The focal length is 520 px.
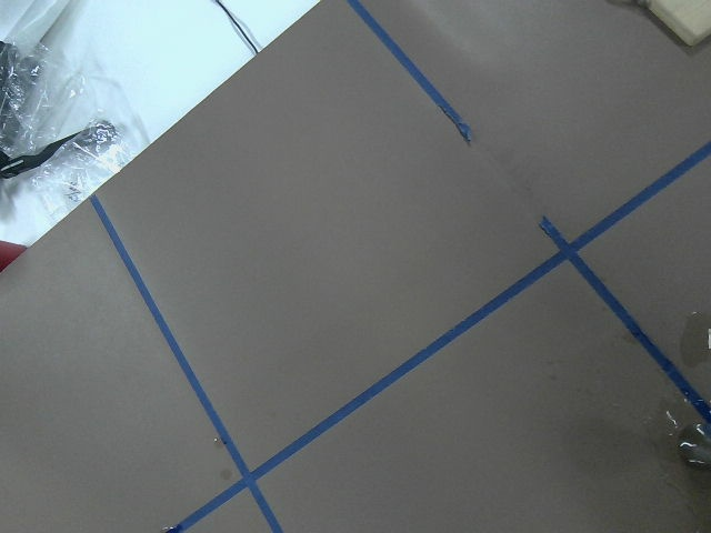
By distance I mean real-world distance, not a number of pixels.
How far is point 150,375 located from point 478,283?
381mm

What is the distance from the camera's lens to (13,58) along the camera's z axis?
0.772m

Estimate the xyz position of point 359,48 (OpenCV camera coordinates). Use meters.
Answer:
(0.004, -0.249, 0.582)

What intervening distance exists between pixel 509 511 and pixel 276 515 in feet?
0.763

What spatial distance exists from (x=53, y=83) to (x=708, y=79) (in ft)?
2.815

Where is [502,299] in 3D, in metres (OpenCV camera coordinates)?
(0.143, 0.029, 0.504)

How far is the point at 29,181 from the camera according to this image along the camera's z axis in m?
0.774

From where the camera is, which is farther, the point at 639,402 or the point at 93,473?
the point at 93,473

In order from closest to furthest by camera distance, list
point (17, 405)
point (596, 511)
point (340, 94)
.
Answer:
point (596, 511)
point (340, 94)
point (17, 405)

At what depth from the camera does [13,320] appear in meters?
0.653

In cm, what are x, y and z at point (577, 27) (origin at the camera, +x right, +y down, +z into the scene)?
(22.5, -24.6, 52.3)

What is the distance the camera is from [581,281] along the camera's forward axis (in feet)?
1.602

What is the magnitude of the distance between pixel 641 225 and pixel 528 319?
0.135m

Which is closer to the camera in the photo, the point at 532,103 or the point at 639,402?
the point at 639,402

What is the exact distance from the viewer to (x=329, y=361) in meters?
0.540

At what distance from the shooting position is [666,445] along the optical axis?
450 millimetres

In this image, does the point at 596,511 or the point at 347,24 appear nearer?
the point at 596,511

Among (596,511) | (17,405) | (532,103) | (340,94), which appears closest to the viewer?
(596,511)

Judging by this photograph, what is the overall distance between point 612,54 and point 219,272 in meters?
0.470

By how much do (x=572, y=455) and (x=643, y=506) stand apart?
69mm

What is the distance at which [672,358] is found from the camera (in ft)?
1.506

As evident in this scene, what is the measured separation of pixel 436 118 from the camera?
54.8 cm

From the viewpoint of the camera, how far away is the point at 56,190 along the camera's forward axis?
0.764 metres
